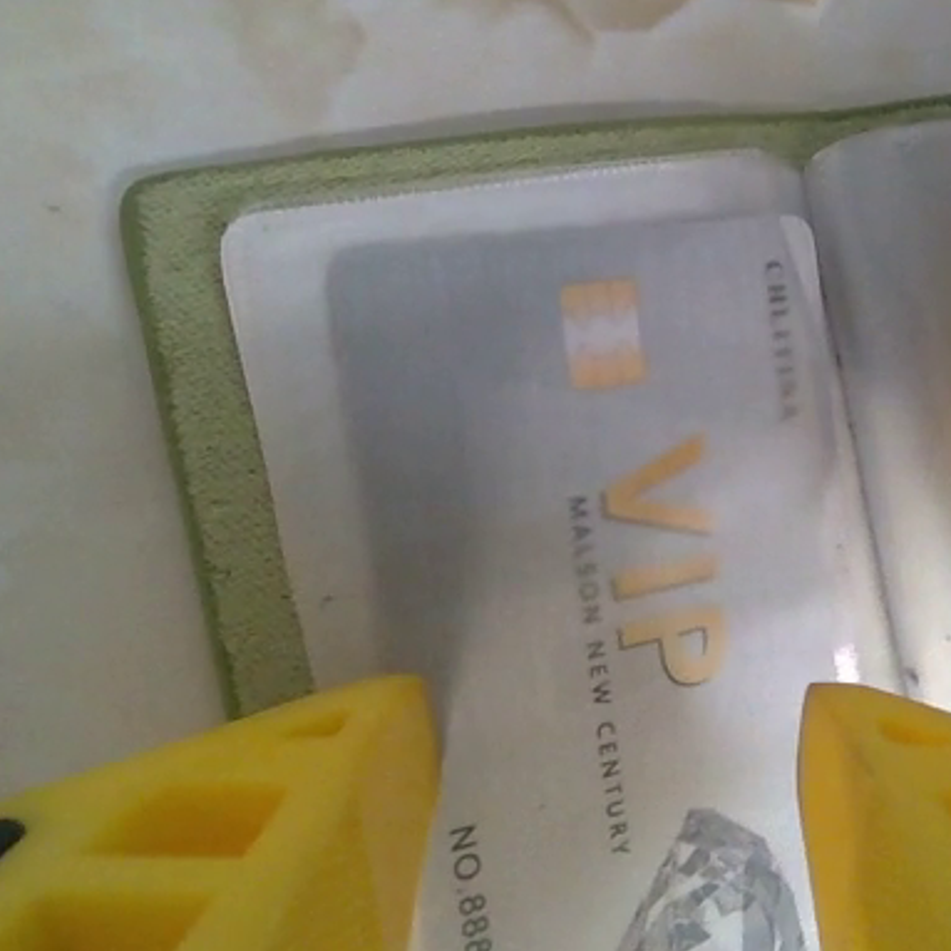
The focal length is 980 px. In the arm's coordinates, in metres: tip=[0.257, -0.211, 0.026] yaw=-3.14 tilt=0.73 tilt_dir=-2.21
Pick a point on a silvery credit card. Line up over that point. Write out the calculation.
Silvery credit card: at (574, 465)
Where the gripper would land: (551, 700)
Gap right in the picture ≈ 0.002 m
Gap up in the picture ≈ 0.026 m
Picture right, in the arm's axes = (cos(yaw), sin(yaw)) = (cos(-3.14), sin(-3.14)) = (-1.000, -0.002)
Picture up, in the arm's axes = (-sin(yaw), cos(yaw)) = (0.002, -1.000)
Move = gap right × picture right + gap up × picture up = 0.002 × (-1.000, -0.002) + 0.026 × (0.002, -1.000) = (-0.002, -0.026) m
Goal = tip + move = (0.257, -0.211) + (-0.002, -0.026) = (0.255, -0.237) m
Length of the move = √((-0.002)² + (-0.026)²) = 0.026 m
Lined up already (within 0.02 m)? 0.026 ≥ 0.02, so no
